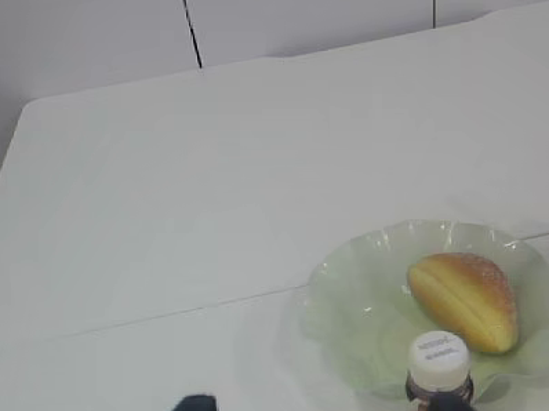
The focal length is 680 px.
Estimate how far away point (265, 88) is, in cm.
102.7
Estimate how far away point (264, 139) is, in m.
0.909
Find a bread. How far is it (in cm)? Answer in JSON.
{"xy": [461, 288], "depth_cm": 55.1}
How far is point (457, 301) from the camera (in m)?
0.551
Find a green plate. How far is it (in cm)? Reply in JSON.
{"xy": [363, 313], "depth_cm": 60.9}
